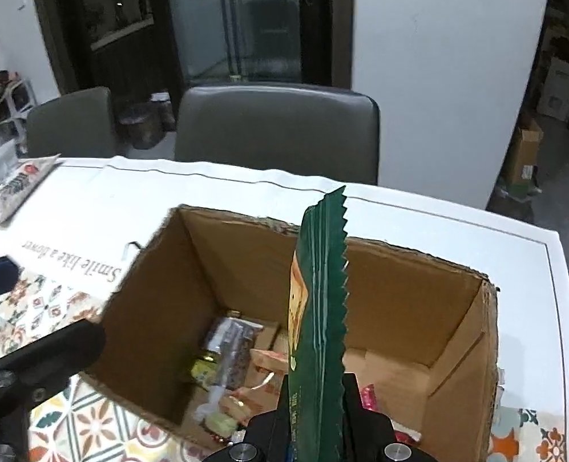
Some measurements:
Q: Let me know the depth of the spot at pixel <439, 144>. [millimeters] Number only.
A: 1187
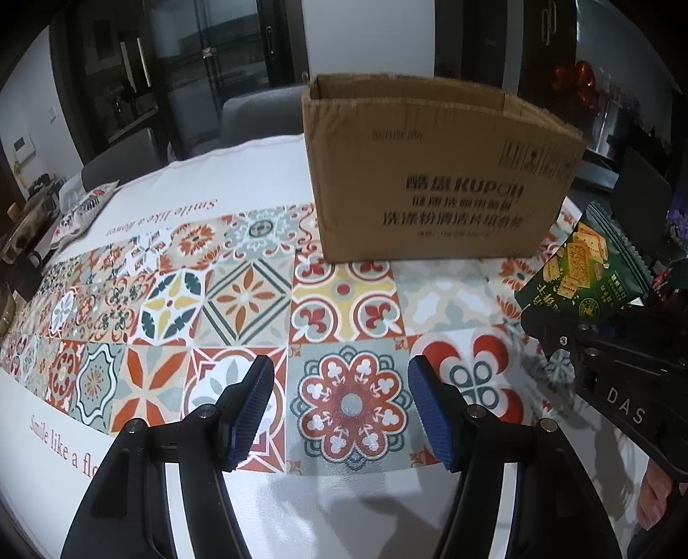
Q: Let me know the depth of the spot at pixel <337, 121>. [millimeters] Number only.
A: 135
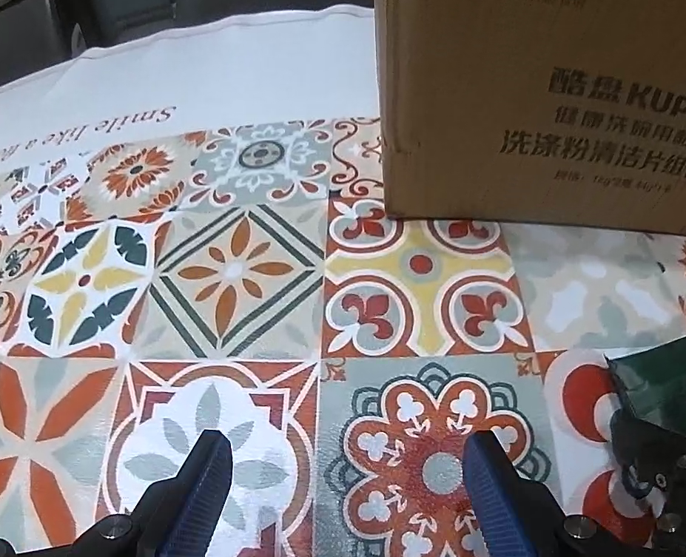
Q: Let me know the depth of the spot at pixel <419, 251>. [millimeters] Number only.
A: 220
